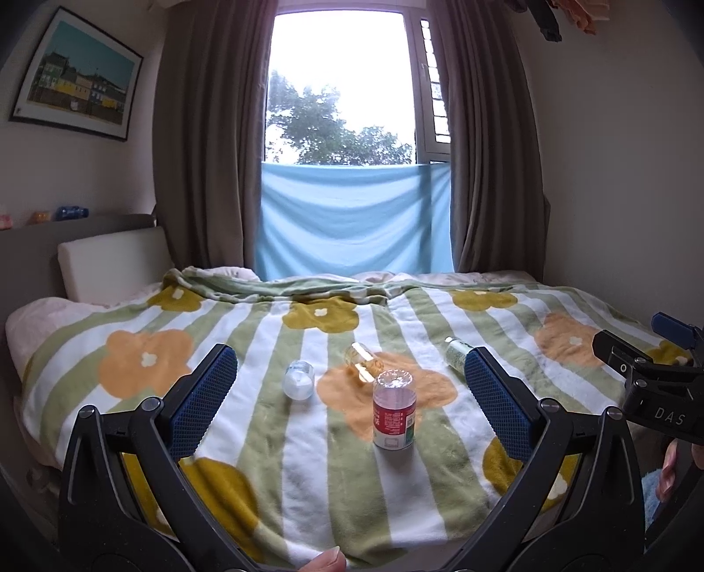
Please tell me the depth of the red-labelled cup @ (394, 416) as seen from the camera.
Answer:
Roughly 34.3 cm from the viewpoint.
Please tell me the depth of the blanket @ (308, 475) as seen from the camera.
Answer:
Roughly 29.8 cm from the viewpoint.
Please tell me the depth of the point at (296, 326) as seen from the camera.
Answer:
Roughly 79.1 cm from the viewpoint.
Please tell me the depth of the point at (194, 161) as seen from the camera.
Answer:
Roughly 110.6 cm from the viewpoint.
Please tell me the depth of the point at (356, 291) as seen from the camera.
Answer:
Roughly 96.2 cm from the viewpoint.
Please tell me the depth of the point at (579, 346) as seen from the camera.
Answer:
Roughly 52.4 cm from the viewpoint.
